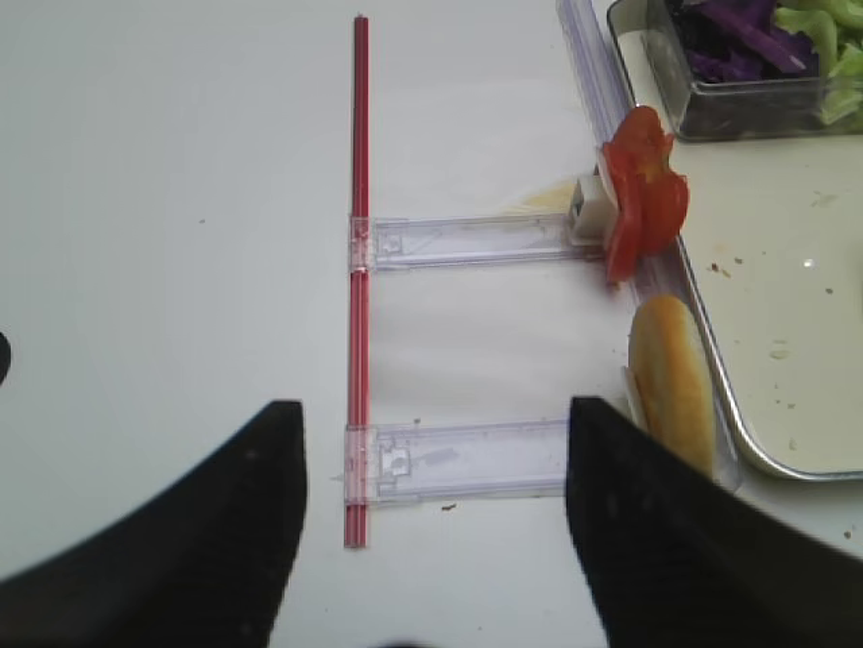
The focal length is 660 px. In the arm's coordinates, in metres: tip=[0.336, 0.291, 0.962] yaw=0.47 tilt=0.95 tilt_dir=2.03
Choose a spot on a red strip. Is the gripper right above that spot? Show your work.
Red strip: at (358, 384)
Where the gripper would land: (431, 609)
Error right in the image ≈ -0.039 m
Error up in the image ≈ 0.109 m
Image right, in the arm's axes = (cos(yaw), sin(yaw)) = (cos(0.47), sin(0.47)) = (0.892, 0.453)
Image up, in the arm's axes = (-sin(yaw), cos(yaw)) = (-0.453, 0.892)
Move = error right × image right + error up × image up = -0.039 × (0.892, 0.453) + 0.109 × (-0.453, 0.892) = (-0.084, 0.080) m
Goal = tip + move = (0.336, 0.291) + (-0.084, 0.080) = (0.252, 0.371) m
Length of the move = √((-0.084)² + 0.080²) = 0.116 m
Lined up (within 0.02 m)? 0.116 ≥ 0.02, so no
